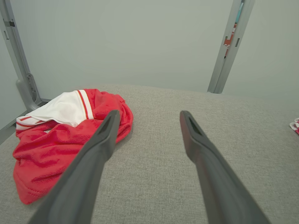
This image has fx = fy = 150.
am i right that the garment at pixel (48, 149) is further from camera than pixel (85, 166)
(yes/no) yes
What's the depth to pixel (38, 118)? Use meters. Maybe 0.242 meters.
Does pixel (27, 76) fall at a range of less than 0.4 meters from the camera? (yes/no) no
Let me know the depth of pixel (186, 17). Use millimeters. Maybe 603 millimeters.
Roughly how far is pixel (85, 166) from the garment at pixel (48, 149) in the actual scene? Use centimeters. That's roughly 17.1 centimeters.
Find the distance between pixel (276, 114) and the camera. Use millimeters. Pixel (276, 114) sits about 368 millimeters away.
